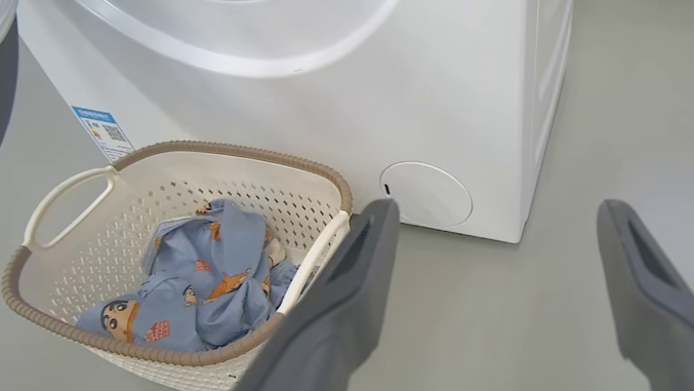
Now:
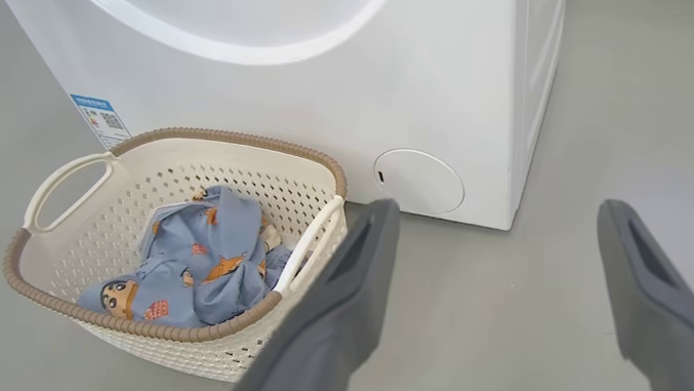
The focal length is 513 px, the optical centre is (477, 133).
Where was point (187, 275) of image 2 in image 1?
[189, 293]
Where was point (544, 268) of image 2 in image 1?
[556, 282]
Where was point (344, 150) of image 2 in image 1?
[350, 163]
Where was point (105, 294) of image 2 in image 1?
[105, 314]
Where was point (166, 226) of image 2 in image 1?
[169, 241]
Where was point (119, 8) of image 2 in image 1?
[120, 20]
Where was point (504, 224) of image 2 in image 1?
[513, 236]
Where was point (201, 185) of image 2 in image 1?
[204, 198]
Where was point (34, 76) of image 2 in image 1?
[37, 87]
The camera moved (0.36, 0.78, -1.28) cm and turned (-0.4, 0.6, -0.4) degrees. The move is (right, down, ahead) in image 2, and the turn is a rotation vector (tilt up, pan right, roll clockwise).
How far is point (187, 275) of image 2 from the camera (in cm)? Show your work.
Match in image 1: (189, 293)
Lens distortion: small
Without the rotation = (189, 293) rotated by (0.4, -0.6, 0.4) degrees = (181, 288)
Parallax in y = 288 − 275 = 13 px
Pixels from centre = 288 − 133 = 155 px
Depth = (focal length × move down − pixels from centre × move ahead) / parallax = (513 × 0.78 − 155 × (-1.28)) / 13 = (400.14 − (-198.4)) / 13 = 598.54 / 13 = 46.0 cm
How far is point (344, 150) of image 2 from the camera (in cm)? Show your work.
Match in image 1: (350, 163)
Lens distortion: small
Without the rotation = (350, 163) rotated by (0.4, -0.6, 0.4) degrees = (344, 159)
Parallax in y = 159 − 150 = 9 px, too small to triangulate
Estimated depth ≈ 54.4 cm
